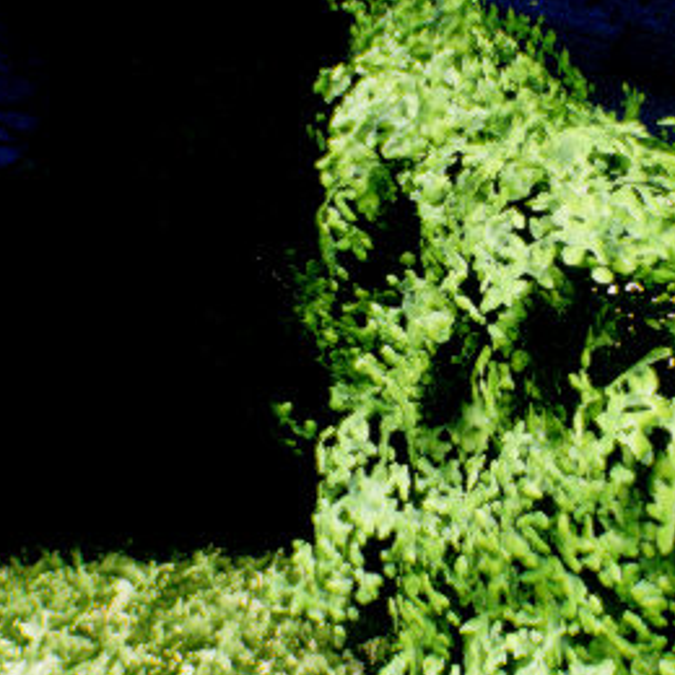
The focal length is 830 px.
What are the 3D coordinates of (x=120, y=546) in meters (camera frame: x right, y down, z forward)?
(-0.84, 0.85, 3.71)

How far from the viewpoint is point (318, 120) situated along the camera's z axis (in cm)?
321

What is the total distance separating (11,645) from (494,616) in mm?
1706

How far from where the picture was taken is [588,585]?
257cm

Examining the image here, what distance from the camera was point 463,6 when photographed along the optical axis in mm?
2955

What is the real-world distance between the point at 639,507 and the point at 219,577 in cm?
202

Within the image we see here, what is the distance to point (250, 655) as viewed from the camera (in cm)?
340

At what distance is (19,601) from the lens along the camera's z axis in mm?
3384

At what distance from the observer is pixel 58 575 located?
3514 millimetres

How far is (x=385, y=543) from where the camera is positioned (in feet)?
13.2

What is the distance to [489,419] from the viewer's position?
3.05m

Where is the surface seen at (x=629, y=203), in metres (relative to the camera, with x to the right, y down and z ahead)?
(0.81, -0.37, 2.14)

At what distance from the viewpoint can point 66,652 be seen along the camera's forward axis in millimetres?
3264

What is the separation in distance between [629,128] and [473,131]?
536 mm

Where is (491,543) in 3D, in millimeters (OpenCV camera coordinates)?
(494, 625, 2537)
